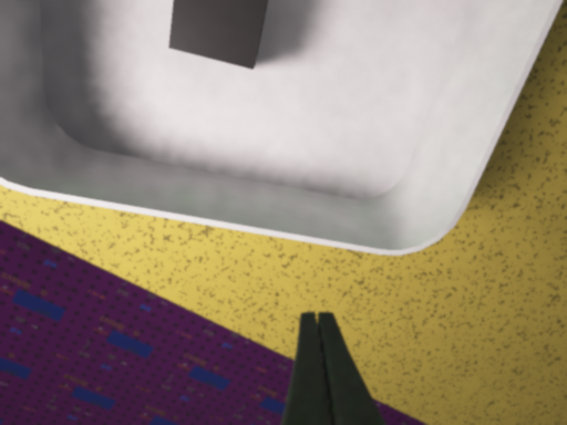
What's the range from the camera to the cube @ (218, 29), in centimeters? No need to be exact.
16 centimeters, roughly.

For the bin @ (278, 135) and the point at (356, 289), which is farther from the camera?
The point at (356, 289), by depth.

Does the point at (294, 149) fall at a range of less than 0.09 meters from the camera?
no

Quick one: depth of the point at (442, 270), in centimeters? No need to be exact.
Approximately 27 centimeters.

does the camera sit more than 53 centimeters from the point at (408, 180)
no

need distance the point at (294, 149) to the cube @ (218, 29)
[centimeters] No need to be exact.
Roughly 9 centimeters.

